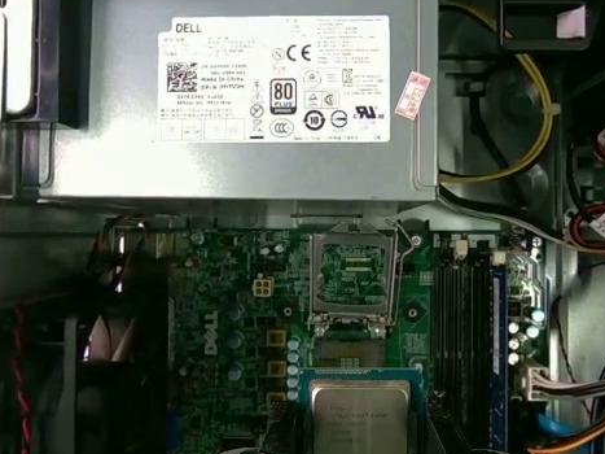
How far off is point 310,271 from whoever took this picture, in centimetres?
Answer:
30.8 cm
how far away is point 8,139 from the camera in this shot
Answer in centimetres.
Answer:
16.7 cm
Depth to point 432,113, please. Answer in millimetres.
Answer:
167 mm
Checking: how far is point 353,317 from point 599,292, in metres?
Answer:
0.156 m
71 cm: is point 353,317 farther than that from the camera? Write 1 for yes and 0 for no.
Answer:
0
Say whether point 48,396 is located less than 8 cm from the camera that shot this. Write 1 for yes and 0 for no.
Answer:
0
